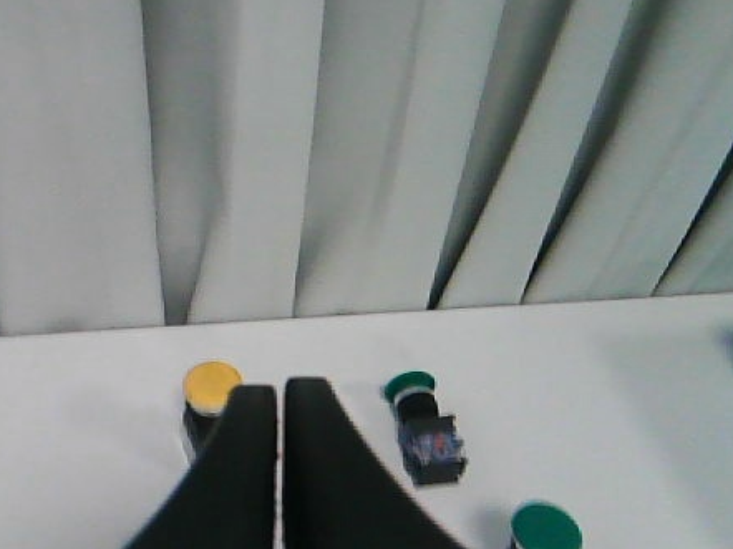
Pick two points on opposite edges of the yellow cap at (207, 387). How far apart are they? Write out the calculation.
Real span ≈ 3.6 cm
Endpoints: (193, 409), (224, 362)
Span in pixels = √((224 - 193)² + (409 - 362)²) = 56 px
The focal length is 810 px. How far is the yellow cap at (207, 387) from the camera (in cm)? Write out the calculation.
Depth = focal length × real span / span in pixels = 810 × 3.6 / 56 = 52.1 cm
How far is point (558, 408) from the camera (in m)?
0.622
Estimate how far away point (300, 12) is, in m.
0.471
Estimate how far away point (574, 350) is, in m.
0.672
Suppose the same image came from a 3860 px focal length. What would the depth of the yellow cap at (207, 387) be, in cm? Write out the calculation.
Depth = focal length × real span / span in pixels = 3860 × 3.6 / 56 = 248.1 cm
